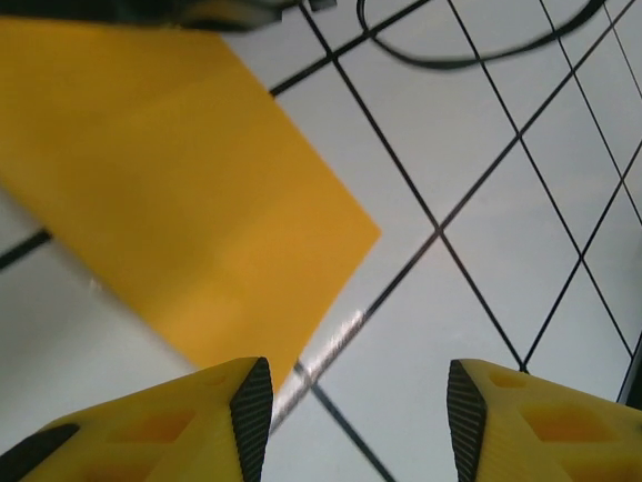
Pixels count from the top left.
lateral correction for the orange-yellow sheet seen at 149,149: left
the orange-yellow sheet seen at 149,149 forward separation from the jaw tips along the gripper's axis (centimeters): 7.5
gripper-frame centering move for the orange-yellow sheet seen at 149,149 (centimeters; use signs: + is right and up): (-7.1, 2.7)
